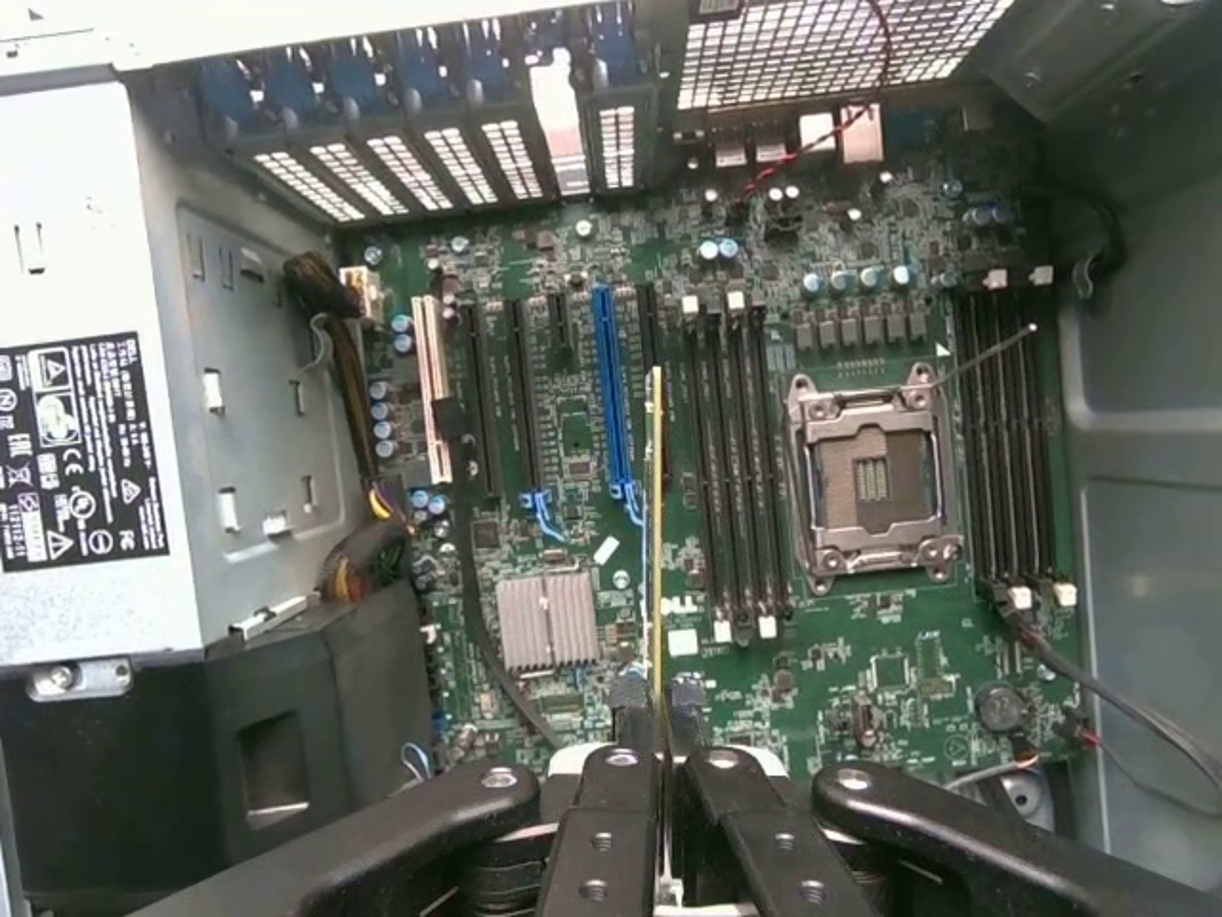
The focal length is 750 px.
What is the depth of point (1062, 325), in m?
0.344
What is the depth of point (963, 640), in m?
0.353
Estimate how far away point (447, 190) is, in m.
0.316
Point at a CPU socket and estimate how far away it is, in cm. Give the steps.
Location: (871, 449)
Opposite edges: (865, 389), (883, 570)
Size in the image = sqrt((883 - 865)**2 + (570 - 389)**2) = 182 px
Actual size ~ 8.4 cm
Distance from the camera = focal length * actual size / size in the image = 750 * 8.4 / 182 = 34.6 cm
